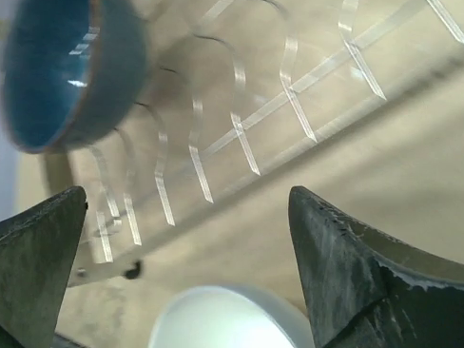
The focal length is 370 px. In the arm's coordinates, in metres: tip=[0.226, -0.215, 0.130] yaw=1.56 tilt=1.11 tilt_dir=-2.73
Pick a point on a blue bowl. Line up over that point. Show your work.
Blue bowl: at (74, 63)
Where the gripper would land: (308, 190)
Offset right in the image ≈ -0.178 m
Offset up in the image ≈ 0.105 m
Image right, in the arm's axes = (cos(yaw), sin(yaw)) = (cos(1.56), sin(1.56)) = (0.011, 1.000)
Image up, in the arm's axes = (-sin(yaw), cos(yaw)) = (-1.000, 0.011)
Move = offset right × image right + offset up × image up = -0.178 × (0.011, 1.000) + 0.105 × (-1.000, 0.011) = (-0.107, -0.177) m
New position = tip + move = (0.226, -0.215) + (-0.107, -0.177) = (0.119, -0.392) m
Distance to move = √((-0.107)² + (-0.177)²) = 0.207 m
Lined up already (within 0.02 m)? 0.207 ≥ 0.02, so no
